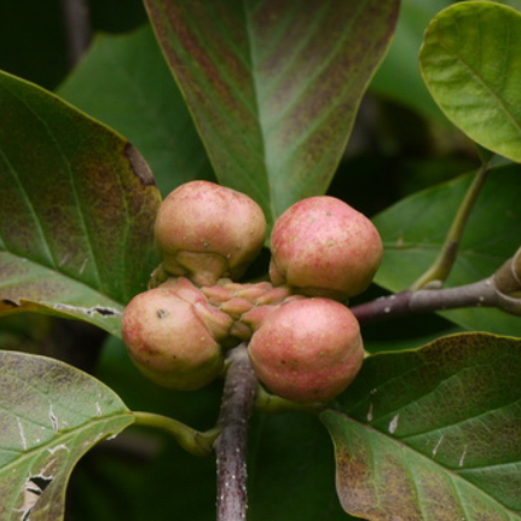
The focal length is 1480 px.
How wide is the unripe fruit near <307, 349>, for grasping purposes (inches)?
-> 0.6 inches
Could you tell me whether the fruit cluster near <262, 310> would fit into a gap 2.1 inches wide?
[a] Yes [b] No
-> [a] Yes
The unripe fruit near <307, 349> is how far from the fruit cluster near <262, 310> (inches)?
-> 0.5 inches
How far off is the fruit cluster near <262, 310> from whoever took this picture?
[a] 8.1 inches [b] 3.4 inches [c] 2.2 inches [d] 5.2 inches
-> [a] 8.1 inches
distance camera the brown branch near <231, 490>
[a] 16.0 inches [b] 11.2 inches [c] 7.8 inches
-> [c] 7.8 inches
